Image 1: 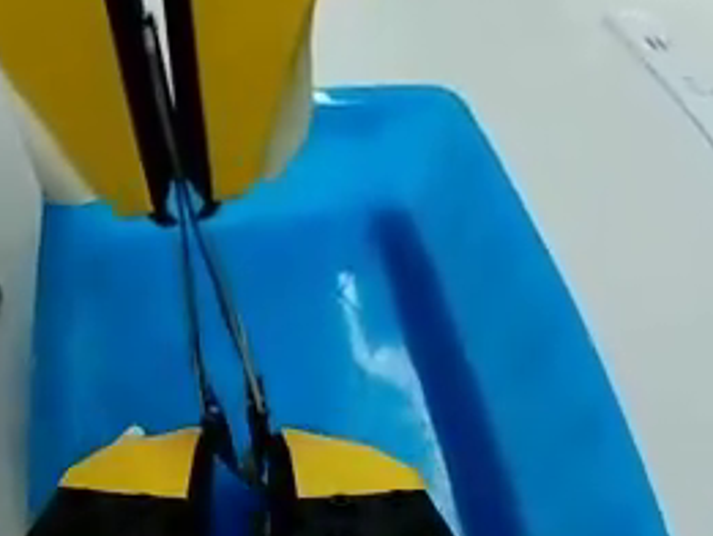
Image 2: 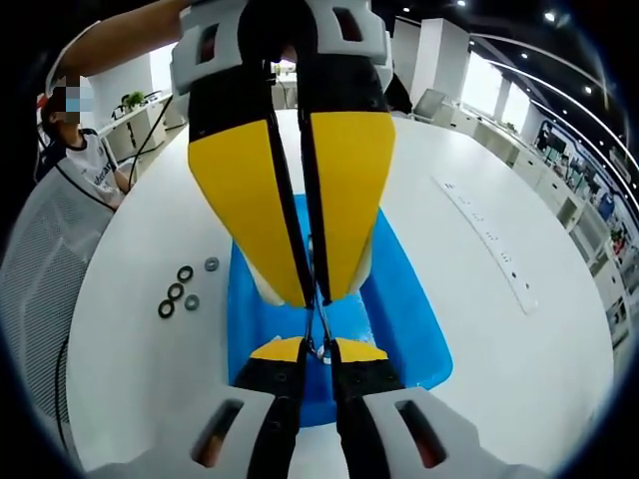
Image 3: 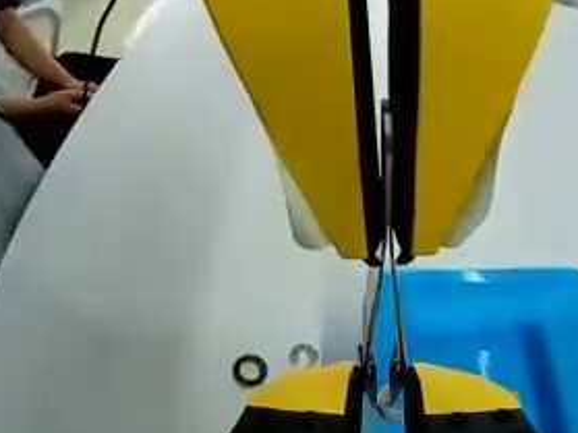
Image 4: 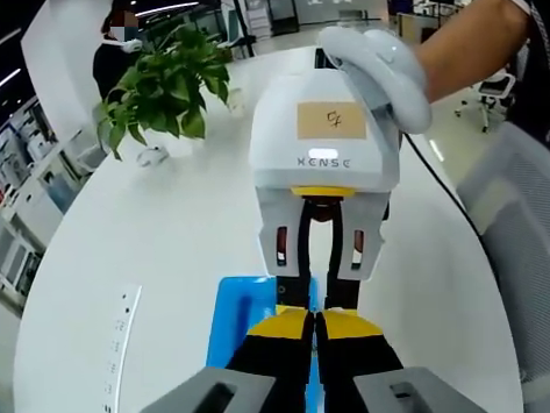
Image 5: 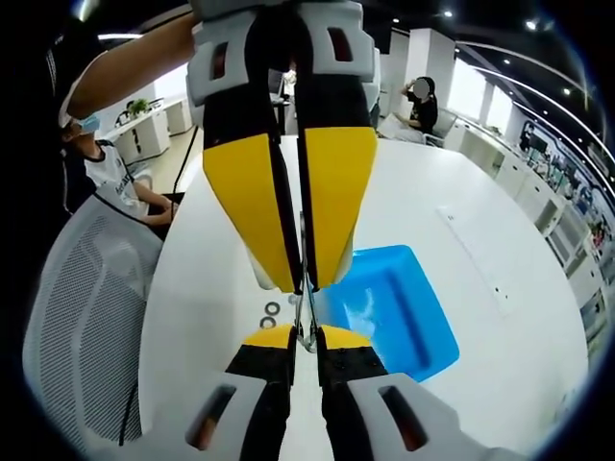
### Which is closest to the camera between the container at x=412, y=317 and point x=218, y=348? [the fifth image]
Point x=218, y=348.

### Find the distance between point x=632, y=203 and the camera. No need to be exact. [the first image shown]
23 centimeters.

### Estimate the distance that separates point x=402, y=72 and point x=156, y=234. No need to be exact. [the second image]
463 centimeters.

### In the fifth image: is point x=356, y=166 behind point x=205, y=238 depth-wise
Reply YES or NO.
NO.

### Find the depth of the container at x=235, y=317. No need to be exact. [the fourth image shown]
30 centimeters.

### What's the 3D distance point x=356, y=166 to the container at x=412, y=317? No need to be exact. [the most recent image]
25 centimeters.

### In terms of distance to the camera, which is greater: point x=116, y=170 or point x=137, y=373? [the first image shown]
Point x=137, y=373.

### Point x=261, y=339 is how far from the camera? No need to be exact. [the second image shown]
14 centimeters.

